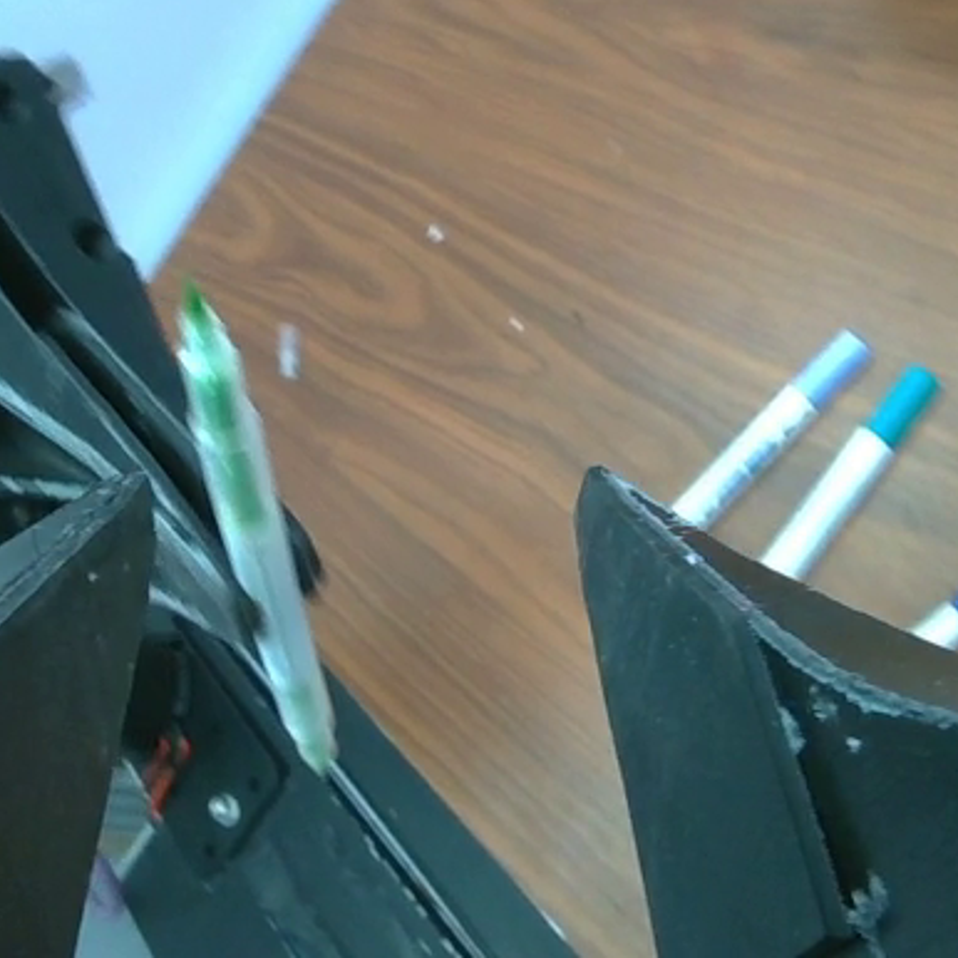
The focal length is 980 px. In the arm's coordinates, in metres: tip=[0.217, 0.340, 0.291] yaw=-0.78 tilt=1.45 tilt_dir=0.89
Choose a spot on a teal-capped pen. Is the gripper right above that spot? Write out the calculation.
Teal-capped pen: at (227, 423)
Spot straight below the gripper: (844, 751)
Gap right in the picture ≈ -0.006 m
Gap up in the picture ≈ 0.004 m
Picture right, in the arm's axes = (cos(yaw), sin(yaw)) = (cos(-0.78), sin(-0.78)) = (0.711, -0.703)
Picture up, in the arm's axes = (-sin(yaw), cos(yaw)) = (0.703, 0.711)
Move = gap right × picture right + gap up × picture up = -0.006 × (0.711, -0.703) + 0.004 × (0.703, 0.711) = (-0.001, 0.007) m
New position = tip + move = (0.217, 0.340) + (-0.001, 0.007) = (0.216, 0.347) m
Distance to move = √((-0.001)² + 0.007²) = 0.007 m
Lined up (within 0.02 m)? 0.007 < 0.02, so yes
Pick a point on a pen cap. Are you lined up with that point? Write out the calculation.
Pen cap: at (914, 388)
Spot straight below the gripper: (844, 751)
Gap right in the picture ≈ 0.057 m
Gap up in the picture ≈ 0.119 m
Picture right, in the arm's axes = (cos(yaw), sin(yaw)) = (cos(-0.78), sin(-0.78)) = (0.711, -0.703)
Picture up, in the arm's axes = (-sin(yaw), cos(yaw)) = (0.703, 0.711)
Move = gap right × picture right + gap up × picture up = 0.057 × (0.711, -0.703) + 0.119 × (0.703, 0.711) = (0.124, 0.045) m
New position = tip + move = (0.217, 0.340) + (0.124, 0.045) = (0.341, 0.385) m
Distance to move = √(0.124² + 0.045²) = 0.132 m
Lined up (within 0.02 m)? 0.132 ≥ 0.02, so no
